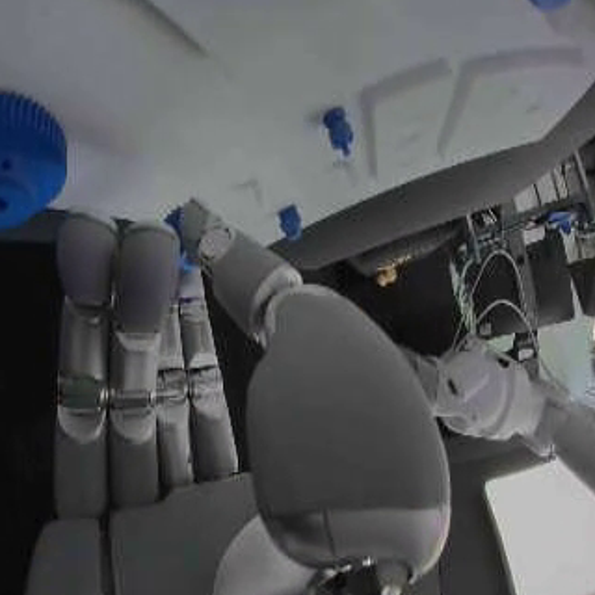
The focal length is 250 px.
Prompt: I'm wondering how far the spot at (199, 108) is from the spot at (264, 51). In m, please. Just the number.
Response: 0.036

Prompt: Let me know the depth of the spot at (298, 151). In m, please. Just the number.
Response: 0.159

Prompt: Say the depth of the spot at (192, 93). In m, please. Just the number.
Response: 0.088

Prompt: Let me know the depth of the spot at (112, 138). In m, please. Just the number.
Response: 0.085

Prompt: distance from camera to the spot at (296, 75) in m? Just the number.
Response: 0.100

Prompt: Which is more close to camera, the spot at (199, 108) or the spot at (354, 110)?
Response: spot at (199, 108)

